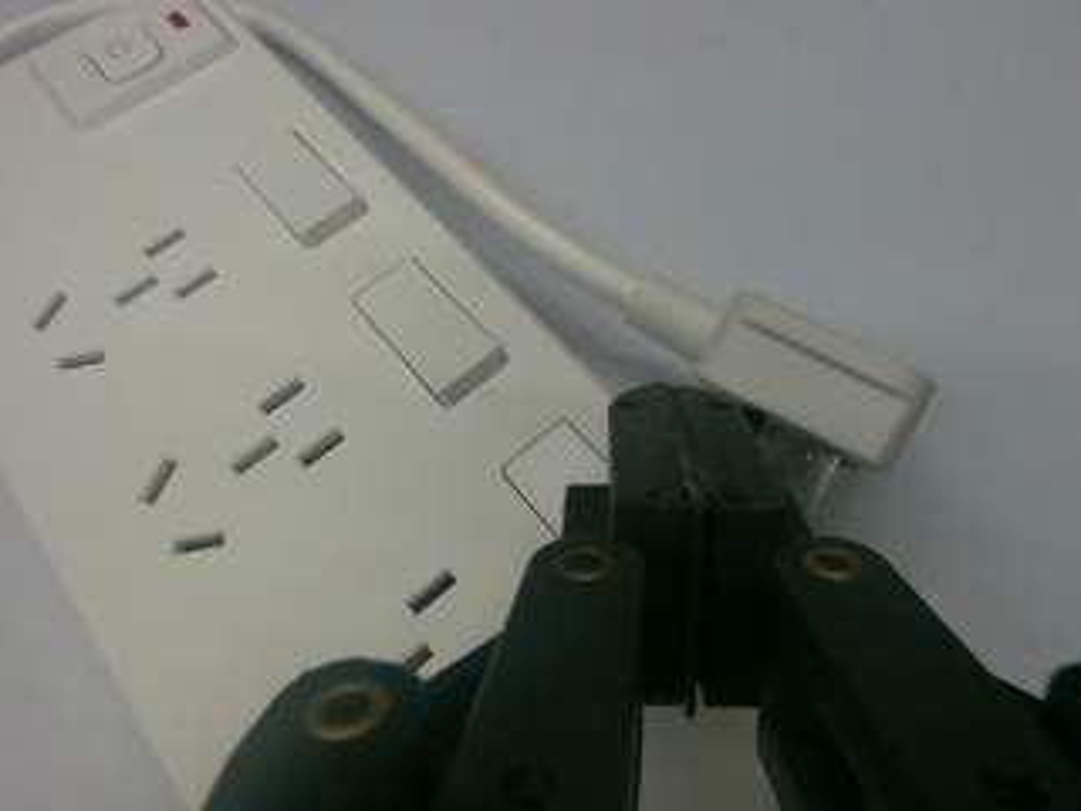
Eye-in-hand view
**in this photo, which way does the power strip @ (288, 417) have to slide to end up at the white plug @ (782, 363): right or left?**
Right.

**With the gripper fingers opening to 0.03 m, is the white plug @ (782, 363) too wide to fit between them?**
No.

